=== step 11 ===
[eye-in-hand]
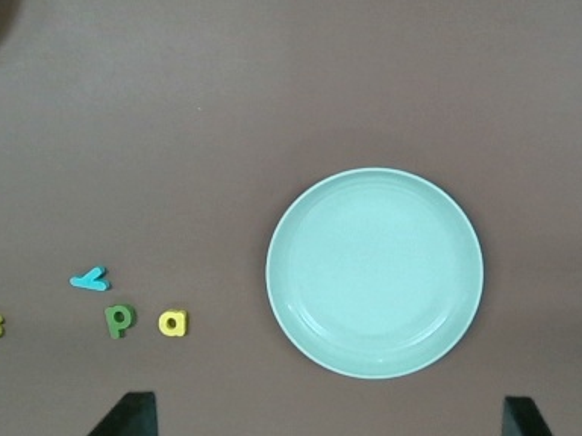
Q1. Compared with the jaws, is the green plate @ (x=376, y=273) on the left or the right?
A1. The green plate @ (x=376, y=273)? right.

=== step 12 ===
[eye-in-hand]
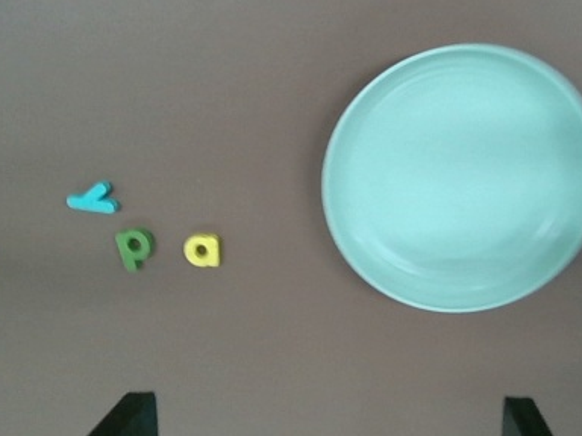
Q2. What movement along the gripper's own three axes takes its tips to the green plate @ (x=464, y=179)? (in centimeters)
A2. 8.1 centimeters to the right, 4.0 centimeters up and 28.0 centimeters forward from the fingertips.

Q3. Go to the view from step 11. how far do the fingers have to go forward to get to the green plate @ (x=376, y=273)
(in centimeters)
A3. The green plate @ (x=376, y=273): 38.9 centimeters.

